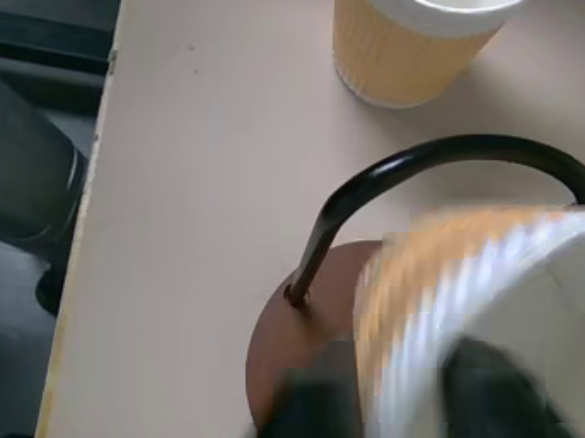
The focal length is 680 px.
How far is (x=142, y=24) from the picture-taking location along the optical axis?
0.967 feet

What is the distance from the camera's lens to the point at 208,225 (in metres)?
0.273

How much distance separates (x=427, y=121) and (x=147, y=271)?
0.134 m

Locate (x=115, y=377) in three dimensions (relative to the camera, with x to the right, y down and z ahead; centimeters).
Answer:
(-6.7, 6.0, 25.3)

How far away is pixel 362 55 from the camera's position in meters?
0.264

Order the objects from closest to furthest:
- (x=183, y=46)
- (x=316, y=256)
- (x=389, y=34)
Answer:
(x=316, y=256) → (x=389, y=34) → (x=183, y=46)

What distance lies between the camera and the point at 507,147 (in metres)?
0.153

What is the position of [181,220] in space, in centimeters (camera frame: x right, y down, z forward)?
(-4.4, 0.1, 27.2)

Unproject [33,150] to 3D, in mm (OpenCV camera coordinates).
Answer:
(-170, -44, 457)

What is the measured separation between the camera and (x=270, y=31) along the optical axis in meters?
0.301

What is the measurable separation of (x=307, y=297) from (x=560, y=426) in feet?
0.624

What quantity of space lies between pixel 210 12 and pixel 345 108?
7.1cm

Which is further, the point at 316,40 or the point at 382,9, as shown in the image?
the point at 316,40

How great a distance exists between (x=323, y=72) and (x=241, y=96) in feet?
0.123

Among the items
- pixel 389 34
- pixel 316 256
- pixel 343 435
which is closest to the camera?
pixel 343 435

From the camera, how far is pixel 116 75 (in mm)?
288

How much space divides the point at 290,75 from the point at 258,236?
2.86 inches

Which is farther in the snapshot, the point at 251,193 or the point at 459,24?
the point at 251,193

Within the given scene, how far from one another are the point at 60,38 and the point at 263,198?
779mm

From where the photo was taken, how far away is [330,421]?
7.1 cm

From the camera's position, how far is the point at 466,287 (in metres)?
0.080

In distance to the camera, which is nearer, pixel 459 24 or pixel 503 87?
pixel 459 24

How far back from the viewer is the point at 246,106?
0.290 metres
